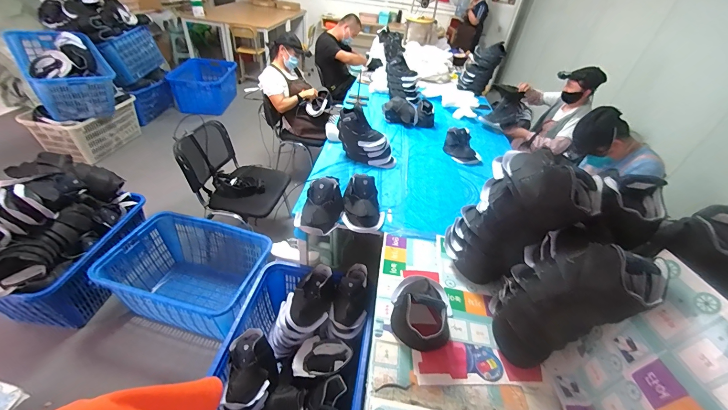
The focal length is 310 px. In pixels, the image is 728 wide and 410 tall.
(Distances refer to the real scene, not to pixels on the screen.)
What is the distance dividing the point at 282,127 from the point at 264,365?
6.520ft

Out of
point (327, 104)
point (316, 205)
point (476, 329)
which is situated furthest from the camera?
point (327, 104)

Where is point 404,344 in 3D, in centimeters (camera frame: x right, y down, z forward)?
(12.7, 43.3, 95.1)

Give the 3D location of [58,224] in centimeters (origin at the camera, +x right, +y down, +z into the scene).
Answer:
(-145.2, 9.2, 145.5)

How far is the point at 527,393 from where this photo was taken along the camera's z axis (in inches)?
34.47

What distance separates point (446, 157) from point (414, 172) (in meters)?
0.331

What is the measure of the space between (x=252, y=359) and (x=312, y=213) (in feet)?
2.091

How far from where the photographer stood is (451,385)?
87.7cm

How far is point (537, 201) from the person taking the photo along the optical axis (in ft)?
2.677

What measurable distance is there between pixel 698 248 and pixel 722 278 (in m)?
0.078

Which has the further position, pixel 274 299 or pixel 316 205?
pixel 274 299

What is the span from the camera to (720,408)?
1.897ft

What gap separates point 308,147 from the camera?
264.4cm

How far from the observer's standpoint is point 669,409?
0.648 m

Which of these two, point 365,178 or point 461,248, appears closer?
point 461,248

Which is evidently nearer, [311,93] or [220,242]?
[220,242]

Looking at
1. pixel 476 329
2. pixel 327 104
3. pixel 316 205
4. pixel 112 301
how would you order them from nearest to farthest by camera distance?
pixel 476 329, pixel 316 205, pixel 112 301, pixel 327 104

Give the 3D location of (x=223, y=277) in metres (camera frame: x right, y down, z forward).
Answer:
(-0.903, 0.464, 1.961)

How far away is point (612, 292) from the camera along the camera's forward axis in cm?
66.8

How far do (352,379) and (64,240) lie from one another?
1523 millimetres

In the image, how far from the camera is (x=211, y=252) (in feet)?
6.551

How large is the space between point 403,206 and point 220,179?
1.227m

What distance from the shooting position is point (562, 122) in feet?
7.190
